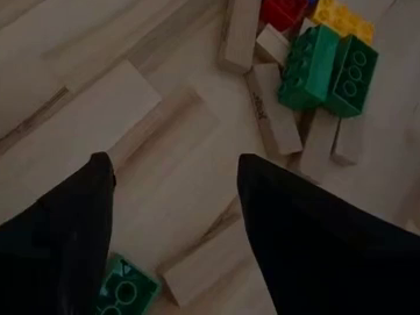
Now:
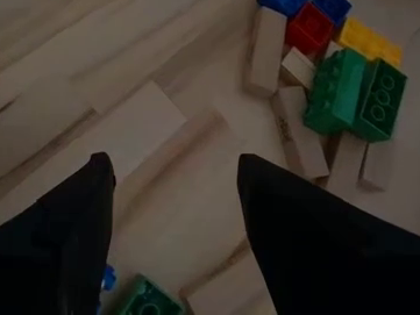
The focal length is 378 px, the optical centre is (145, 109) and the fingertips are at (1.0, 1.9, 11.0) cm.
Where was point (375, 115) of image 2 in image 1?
[347, 91]
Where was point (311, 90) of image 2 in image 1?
[285, 67]
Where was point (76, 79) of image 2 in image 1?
[48, 57]
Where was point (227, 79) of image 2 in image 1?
[202, 56]
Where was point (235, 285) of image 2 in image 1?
[212, 260]
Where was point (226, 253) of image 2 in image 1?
[202, 230]
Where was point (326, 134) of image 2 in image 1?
[300, 110]
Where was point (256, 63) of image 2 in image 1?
[231, 40]
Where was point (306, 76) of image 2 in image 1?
[281, 53]
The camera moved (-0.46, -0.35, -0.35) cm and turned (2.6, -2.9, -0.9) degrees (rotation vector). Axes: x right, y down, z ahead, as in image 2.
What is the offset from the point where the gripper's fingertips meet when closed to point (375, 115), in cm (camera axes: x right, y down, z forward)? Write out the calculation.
Match in image 1: (347, 91)
Lens distortion: small
Without the rotation = (347, 91) rotated by (-2.6, 2.9, 0.9) degrees = (372, 111)
Shift in y = 111 − 115 = -4 px, too small to triangulate
Depth ≈ 30.1 cm
Right of the camera ≈ 18.5 cm
Down from the camera ≈ 0.5 cm
From the fingertips = (right, down, depth) − fingertips = (18.5, 0.5, 30.1) − (1.0, 1.9, 11.0) = (17.5, -1.4, 19.1) cm
If I closed now, would that point be between the fingertips? no
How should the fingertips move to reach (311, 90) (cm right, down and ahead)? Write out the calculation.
Match in image 1: (285, 67)
Lens distortion: small
Without the rotation = (285, 67) rotated by (-2.6, 2.9, 0.9) degrees = (307, 86)
Shift in x = 307 − 311 = -4 px, too small to triangulate
Depth ≈ 31.1 cm
Right of the camera = (x − centre x) × depth / focal length = (311 − 145) × 31.1 / 378 = 13.7 cm
Down from the camera = (y − centre y) × depth / focal length = (90 − 109) × 31.1 / 378 = -1.6 cm
From the fingertips = (right, down, depth) − fingertips = (13.7, -1.6, 31.1) − (1.0, 1.9, 11.0) = (12.7, -3.5, 20.1) cm
If I closed now, would that point be between the fingertips? no
